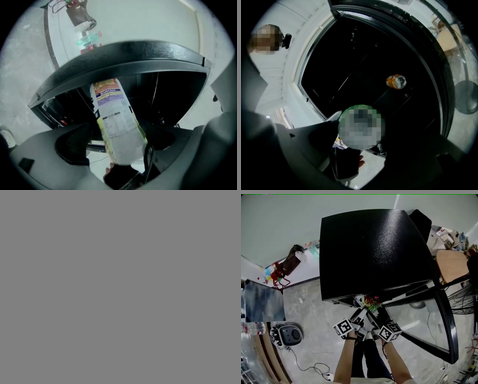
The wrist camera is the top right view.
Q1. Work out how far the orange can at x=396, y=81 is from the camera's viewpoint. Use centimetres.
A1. 20.1 cm

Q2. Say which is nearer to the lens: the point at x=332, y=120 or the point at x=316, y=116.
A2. the point at x=332, y=120

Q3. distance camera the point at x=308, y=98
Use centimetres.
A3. 18.3 cm

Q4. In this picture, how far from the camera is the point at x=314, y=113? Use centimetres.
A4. 120.9 cm

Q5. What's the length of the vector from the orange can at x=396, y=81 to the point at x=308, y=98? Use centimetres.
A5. 36.8 cm

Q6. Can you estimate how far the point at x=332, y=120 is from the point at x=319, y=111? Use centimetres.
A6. 13.4 cm

